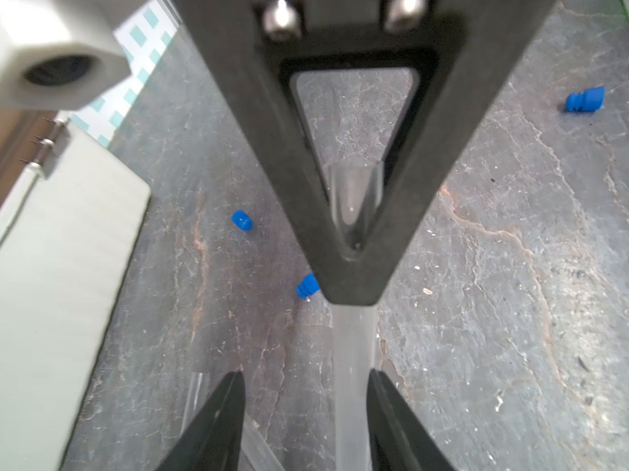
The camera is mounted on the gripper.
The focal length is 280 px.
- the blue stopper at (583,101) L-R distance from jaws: 23.1 cm to the right
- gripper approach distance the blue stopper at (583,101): 18.8 cm
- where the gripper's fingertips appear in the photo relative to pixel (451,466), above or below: Above
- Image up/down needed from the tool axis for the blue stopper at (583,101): Up
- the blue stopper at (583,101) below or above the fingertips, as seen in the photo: Above
